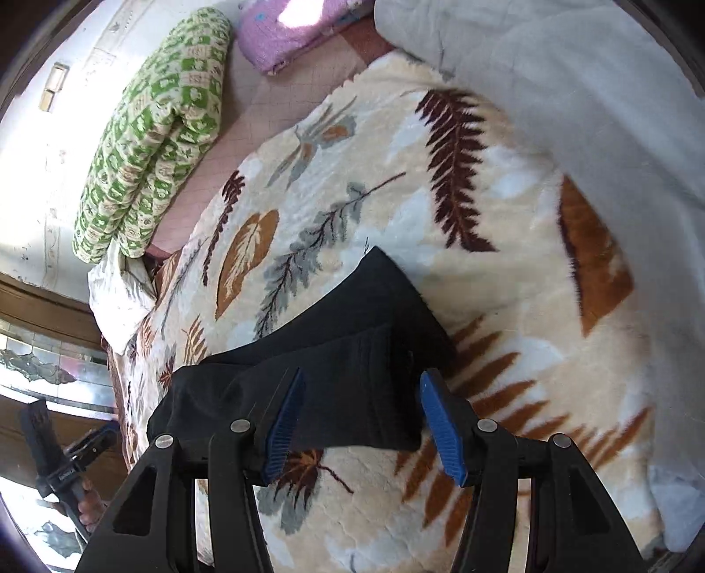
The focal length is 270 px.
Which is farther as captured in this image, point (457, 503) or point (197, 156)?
point (197, 156)

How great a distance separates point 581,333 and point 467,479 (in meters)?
0.118

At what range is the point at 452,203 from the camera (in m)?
0.186

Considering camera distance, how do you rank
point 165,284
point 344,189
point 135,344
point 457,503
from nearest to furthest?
point 457,503 → point 344,189 → point 165,284 → point 135,344

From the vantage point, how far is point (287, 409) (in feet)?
0.295

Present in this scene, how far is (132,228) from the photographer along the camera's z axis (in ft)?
1.346

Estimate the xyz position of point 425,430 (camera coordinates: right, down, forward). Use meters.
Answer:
(0.041, 0.080, 0.153)

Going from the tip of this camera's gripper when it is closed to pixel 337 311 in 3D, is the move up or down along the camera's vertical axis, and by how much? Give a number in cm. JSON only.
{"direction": "up", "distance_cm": 3.0}

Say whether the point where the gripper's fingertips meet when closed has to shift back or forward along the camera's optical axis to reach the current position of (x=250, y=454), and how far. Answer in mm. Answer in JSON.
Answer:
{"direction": "back", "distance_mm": 62}

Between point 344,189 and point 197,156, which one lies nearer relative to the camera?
point 344,189

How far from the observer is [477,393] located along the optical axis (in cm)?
14.5

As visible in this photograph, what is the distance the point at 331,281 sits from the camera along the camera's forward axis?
9.18 inches

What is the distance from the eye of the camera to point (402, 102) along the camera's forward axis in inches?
9.46

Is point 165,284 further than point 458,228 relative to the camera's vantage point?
Yes

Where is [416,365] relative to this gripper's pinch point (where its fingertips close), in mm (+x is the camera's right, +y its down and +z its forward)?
(35, 3, 36)

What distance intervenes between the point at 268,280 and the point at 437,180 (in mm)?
204

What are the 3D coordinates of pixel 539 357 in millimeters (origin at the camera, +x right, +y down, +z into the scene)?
(104, 31, 129)

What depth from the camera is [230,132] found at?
367 mm

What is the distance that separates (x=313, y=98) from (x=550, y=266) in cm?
42.6

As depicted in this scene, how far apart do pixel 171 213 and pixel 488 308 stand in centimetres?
62.2

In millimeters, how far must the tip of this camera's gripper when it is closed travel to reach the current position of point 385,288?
77

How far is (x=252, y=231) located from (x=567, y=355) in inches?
14.59

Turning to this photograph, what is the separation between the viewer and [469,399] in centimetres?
14.6

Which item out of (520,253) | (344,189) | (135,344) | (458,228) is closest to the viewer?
(520,253)

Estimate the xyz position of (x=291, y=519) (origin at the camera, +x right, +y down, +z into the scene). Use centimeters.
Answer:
(-6.3, 20.3, 18.8)

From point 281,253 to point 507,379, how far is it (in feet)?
0.819

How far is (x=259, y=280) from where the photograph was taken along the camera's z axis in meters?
0.302
